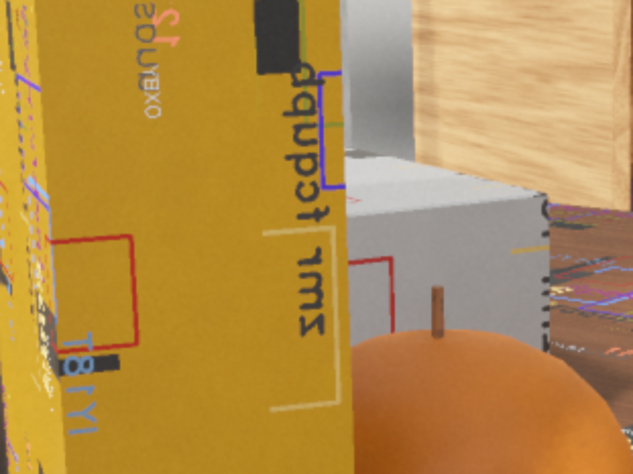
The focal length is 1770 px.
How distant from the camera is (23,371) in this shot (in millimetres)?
302

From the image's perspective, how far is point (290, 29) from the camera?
0.255 meters

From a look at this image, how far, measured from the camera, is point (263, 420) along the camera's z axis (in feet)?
0.863

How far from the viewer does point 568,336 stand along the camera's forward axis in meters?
0.671

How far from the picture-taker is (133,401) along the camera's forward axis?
257 mm

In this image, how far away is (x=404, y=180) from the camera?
1.830 feet

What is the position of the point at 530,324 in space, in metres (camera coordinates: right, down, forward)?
(0.064, 0.026, 0.526)

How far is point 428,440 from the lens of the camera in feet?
1.067

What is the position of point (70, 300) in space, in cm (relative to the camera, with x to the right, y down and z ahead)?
(-3.5, 0.9, 25.2)

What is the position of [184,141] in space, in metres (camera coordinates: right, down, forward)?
(-0.019, -0.014, 0.253)

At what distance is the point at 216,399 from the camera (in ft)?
0.854

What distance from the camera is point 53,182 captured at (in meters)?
0.249
